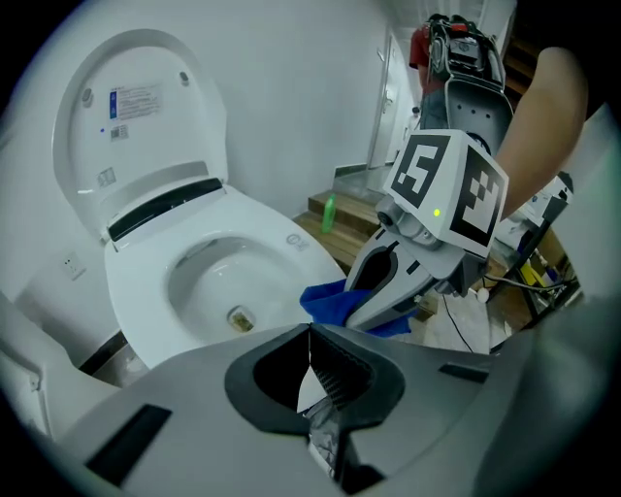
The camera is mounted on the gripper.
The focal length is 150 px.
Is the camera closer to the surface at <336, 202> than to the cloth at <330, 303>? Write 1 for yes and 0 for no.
0
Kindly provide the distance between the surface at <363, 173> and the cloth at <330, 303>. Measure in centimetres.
192 centimetres
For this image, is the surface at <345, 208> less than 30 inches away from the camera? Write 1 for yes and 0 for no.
0
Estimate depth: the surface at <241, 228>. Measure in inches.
13 inches
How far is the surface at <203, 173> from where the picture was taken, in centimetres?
36 centimetres
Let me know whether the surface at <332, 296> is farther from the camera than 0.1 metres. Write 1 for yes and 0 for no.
1
